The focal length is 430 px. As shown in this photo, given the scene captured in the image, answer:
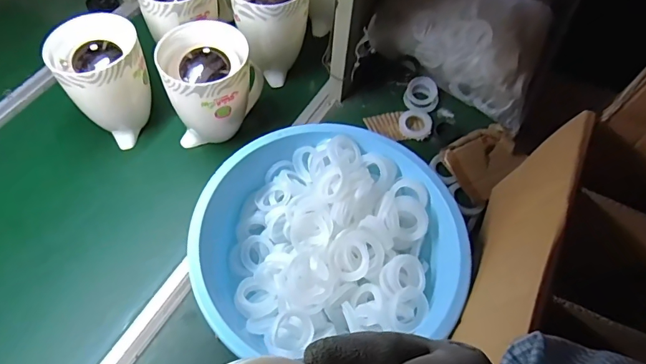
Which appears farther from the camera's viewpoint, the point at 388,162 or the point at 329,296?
the point at 388,162

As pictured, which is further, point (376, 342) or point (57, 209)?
point (57, 209)

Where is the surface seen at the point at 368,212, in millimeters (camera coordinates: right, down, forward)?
(67, 47, 659)

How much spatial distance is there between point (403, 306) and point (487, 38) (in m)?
0.530

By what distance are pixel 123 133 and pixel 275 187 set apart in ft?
1.128

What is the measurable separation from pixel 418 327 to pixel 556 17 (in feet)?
2.925

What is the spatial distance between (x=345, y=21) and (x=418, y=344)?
1.917ft

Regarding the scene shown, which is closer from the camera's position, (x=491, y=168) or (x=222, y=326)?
(x=222, y=326)

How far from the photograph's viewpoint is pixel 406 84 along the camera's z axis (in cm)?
89.0

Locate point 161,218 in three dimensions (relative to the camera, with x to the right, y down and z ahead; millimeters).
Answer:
(-319, 72, 817)

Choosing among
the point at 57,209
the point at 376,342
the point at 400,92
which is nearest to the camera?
the point at 376,342

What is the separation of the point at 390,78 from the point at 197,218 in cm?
57.0

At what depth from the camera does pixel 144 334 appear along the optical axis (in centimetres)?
63.1

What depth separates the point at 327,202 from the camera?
631mm

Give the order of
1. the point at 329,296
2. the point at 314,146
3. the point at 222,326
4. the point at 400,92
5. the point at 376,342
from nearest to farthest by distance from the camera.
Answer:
the point at 376,342, the point at 222,326, the point at 329,296, the point at 314,146, the point at 400,92

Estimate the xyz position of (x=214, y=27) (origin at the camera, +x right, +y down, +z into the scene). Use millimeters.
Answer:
(-184, -258, 705)

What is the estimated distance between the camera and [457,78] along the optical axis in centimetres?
88.9

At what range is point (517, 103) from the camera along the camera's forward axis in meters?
0.852

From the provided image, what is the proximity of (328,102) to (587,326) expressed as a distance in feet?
1.969

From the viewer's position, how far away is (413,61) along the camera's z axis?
0.887 m

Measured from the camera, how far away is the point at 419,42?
0.851m

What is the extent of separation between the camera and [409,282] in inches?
24.10

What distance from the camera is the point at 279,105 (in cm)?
91.2
